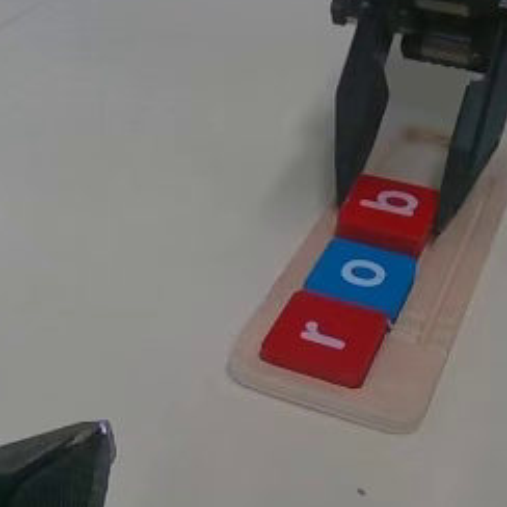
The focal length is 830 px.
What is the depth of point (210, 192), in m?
0.318
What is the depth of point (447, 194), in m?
0.294
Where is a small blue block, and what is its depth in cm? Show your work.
Location: (354, 273)
Edge pixels: (320, 259), (408, 292)
Span in the image = sqrt((408 - 320)^2 + (292 - 259)^2) = 94 px
Real span: about 3.2 cm
Distance from the camera = focal length * real span / span in the image = 830 * 3.2 / 94 = 28.3 cm
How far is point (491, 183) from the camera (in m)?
0.334
